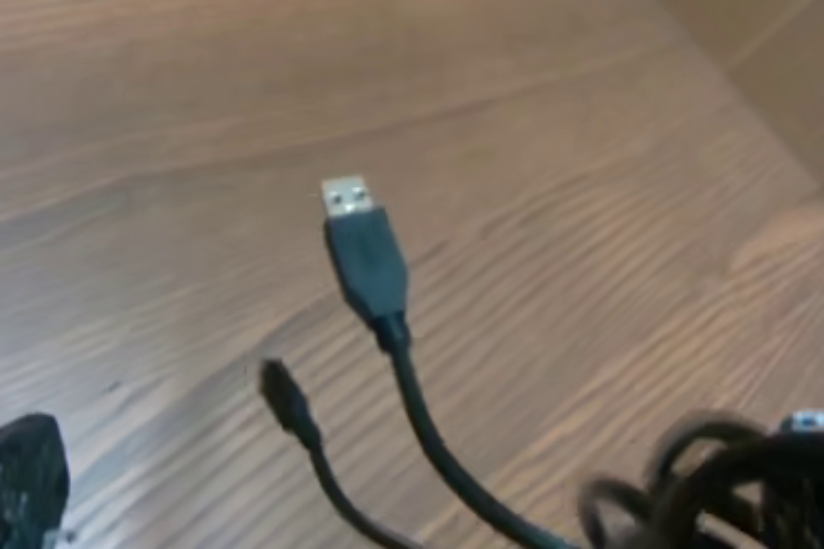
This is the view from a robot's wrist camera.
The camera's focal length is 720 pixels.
The small plug @ <283, 393> is to the right of the end effector, true?
no
Give the along-axis distance from the fingertip plane to the small plug @ <283, 393>.
~7.6in
